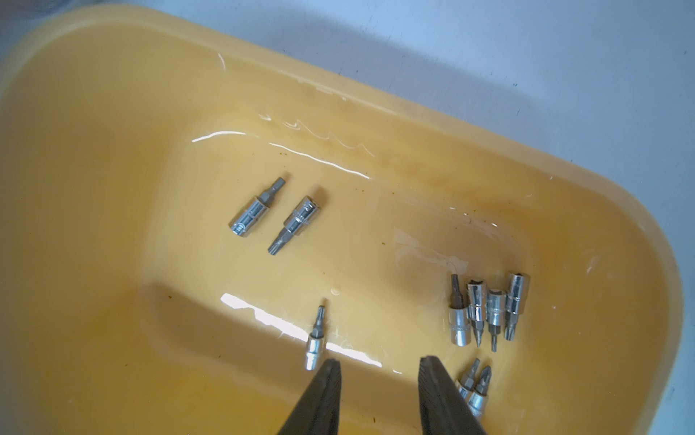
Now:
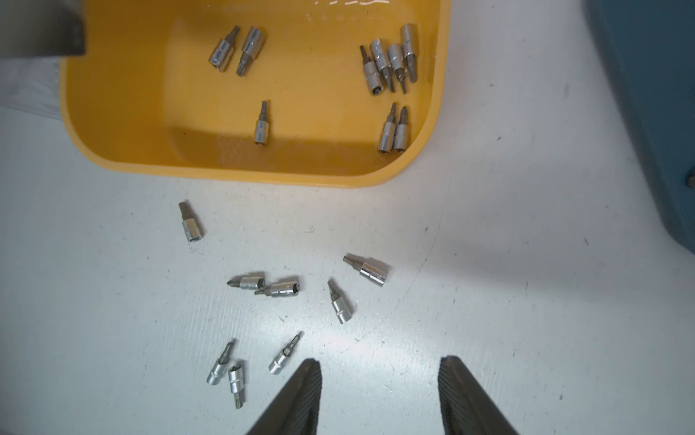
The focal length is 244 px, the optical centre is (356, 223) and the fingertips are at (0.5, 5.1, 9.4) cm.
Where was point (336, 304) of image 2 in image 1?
out of view
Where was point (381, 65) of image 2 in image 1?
[476, 316]
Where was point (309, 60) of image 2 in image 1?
[376, 260]
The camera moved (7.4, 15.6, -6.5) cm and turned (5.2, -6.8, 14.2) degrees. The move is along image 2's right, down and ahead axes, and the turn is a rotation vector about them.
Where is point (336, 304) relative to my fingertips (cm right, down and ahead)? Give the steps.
In image 1: out of view, so can't triangulate
Depth ≈ 19.2 cm
Right of the camera ≈ -1.6 cm
Down from the camera ≈ 6.0 cm
Offset = (right, down, depth) − fingertips = (-1.6, 6.0, 19.2) − (0.5, 5.1, 9.4) = (-2.1, 0.9, 9.8) cm
Would closing now pinch that exact spot? no
